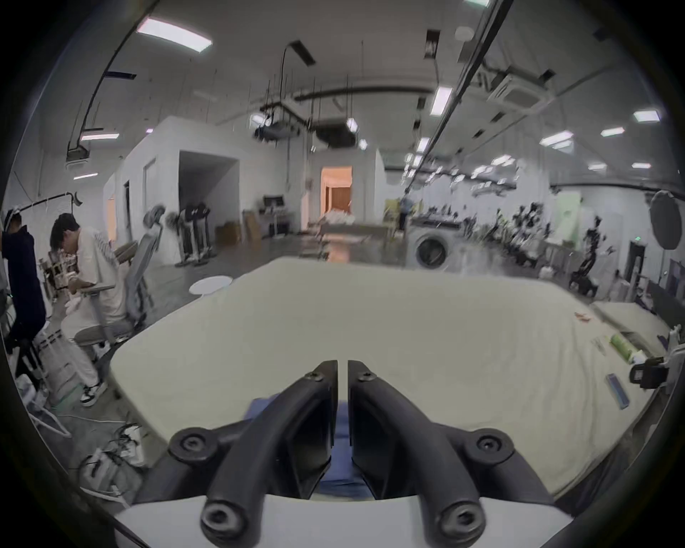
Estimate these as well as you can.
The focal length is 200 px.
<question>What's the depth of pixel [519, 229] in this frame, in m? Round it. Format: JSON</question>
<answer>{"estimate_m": 4.23}</answer>
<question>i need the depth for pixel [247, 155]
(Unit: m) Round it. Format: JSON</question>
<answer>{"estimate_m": 4.71}</answer>
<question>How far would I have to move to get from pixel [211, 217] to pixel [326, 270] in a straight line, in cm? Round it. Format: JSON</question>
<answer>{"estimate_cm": 604}</answer>
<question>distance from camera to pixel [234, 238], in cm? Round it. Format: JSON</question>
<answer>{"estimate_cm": 498}</answer>
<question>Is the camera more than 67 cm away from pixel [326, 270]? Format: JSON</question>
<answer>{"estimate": true}</answer>
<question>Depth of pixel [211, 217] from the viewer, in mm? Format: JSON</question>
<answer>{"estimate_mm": 5271}</answer>
